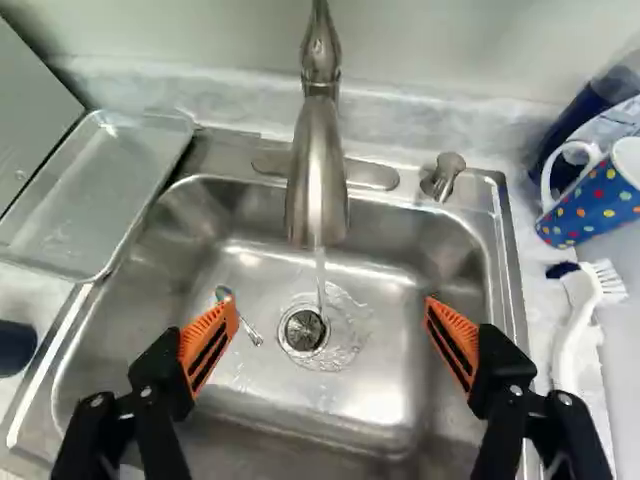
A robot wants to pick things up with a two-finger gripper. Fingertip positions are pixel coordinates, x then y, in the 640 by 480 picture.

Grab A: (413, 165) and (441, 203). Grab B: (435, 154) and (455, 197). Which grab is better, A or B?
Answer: B

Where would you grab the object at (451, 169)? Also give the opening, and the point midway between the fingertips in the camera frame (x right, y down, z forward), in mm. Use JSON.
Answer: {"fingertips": [[425, 165], [463, 183]], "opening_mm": 64, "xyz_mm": [182, -120, 376]}

